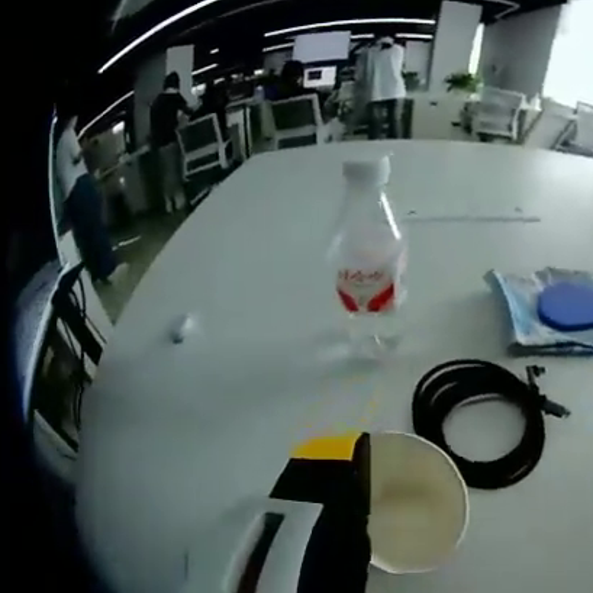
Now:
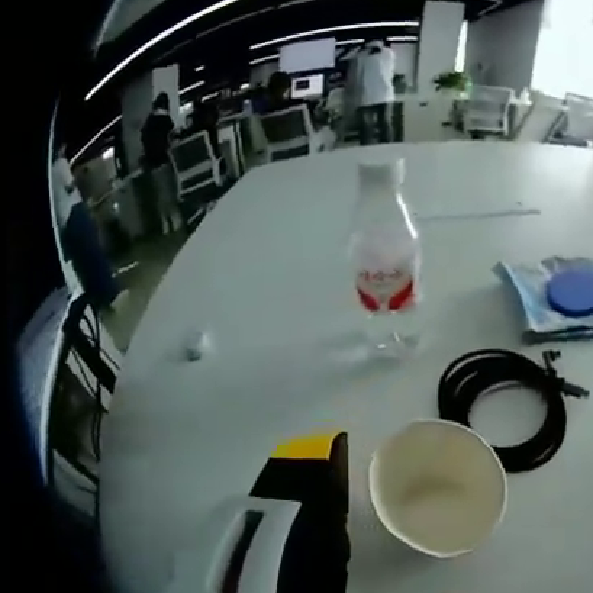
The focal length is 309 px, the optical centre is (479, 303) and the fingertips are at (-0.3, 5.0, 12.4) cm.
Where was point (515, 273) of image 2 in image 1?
[506, 282]
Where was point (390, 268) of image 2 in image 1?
[372, 269]
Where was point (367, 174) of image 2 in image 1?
[352, 171]
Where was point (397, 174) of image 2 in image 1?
[382, 173]
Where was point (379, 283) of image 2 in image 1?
[358, 283]
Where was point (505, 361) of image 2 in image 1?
[486, 373]
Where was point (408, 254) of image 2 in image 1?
[392, 255]
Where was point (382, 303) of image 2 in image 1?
[361, 304]
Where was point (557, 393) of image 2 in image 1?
[537, 410]
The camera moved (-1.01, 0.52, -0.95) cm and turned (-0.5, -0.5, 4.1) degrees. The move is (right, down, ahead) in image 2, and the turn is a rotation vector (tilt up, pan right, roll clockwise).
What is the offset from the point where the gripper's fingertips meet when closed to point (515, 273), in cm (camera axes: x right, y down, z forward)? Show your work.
Match in image 1: (506, 282)
Lens distortion: small
With the camera's turn undone = (506, 282) rotated by (0.5, 0.5, -4.1) degrees = (507, 277)
Parallax in x = 507 - 515 = -8 px, too small to triangulate
Estimated depth: about 36.7 cm
Right of the camera = (x - centre x) * depth / focal length = (515 - 479) * 36.7 / 309 = 4.3 cm
Down from the camera = (y - centre y) * depth / focal length = (273 - 303) * 36.7 / 309 = -3.6 cm
From the fingertips = (right, down, depth) - fingertips = (4.3, -3.6, 36.7) - (-0.3, 5.0, 12.4) = (4.6, -8.6, 24.3) cm
Between the fingers? no
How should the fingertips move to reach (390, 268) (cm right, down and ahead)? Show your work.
Match in image 1: (372, 269)
Lens distortion: too large to triangulate
Estimated depth: about 21.4 cm
Right of the camera: about -6.3 cm
Down from the camera: about -2.5 cm
From the fingertips = (right, down, depth) - fingertips = (-6.3, -2.5, 21.4) - (-0.3, 5.0, 12.4) = (-6.0, -7.5, 9.0) cm
Between the fingers? no
